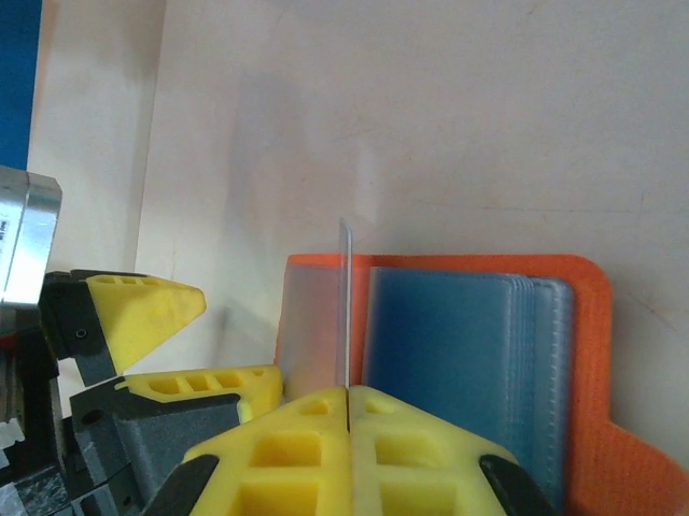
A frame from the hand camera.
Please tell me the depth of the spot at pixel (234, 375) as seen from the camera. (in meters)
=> Approximately 0.162 meters
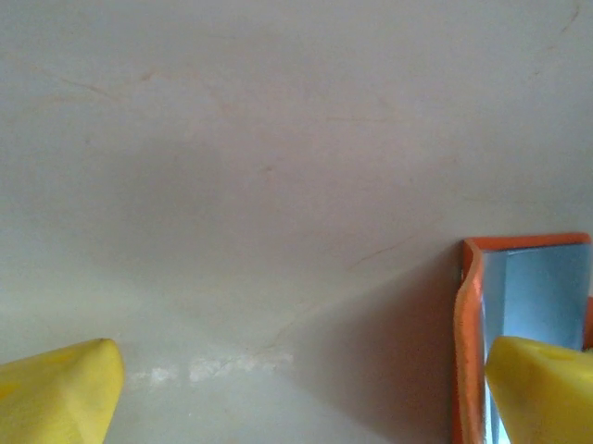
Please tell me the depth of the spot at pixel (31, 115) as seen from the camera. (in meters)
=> Approximately 0.091 meters
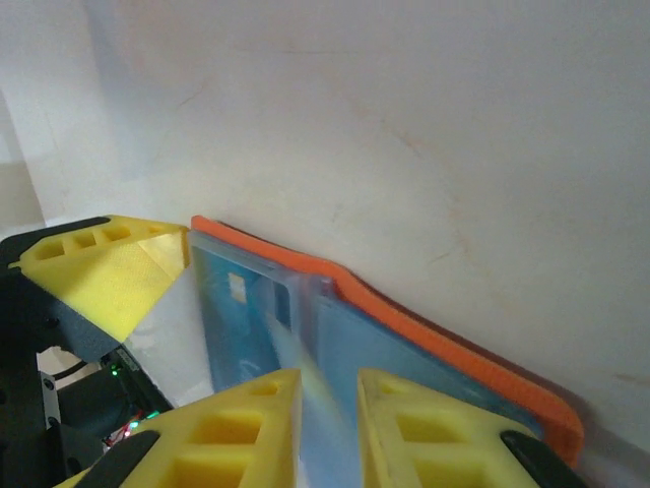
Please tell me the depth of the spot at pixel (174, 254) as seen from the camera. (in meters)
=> Approximately 0.173 meters
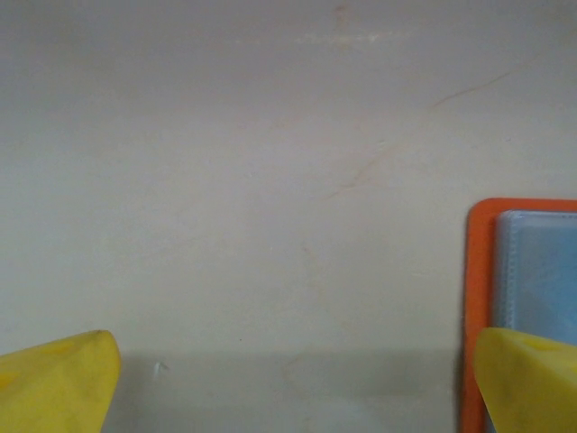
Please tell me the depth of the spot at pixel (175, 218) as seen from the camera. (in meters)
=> Approximately 0.114 meters
